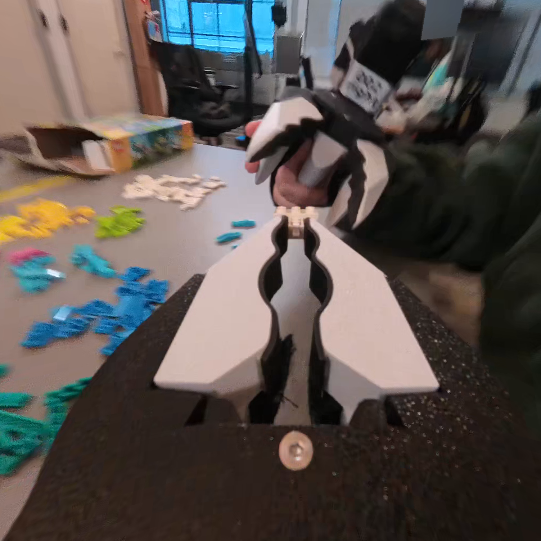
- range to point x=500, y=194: 29.0 cm.
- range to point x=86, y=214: 40.6 cm.
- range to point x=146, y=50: 299.4 cm.
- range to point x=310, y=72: 306.0 cm.
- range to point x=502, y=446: 5.3 cm.
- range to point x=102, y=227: 37.3 cm.
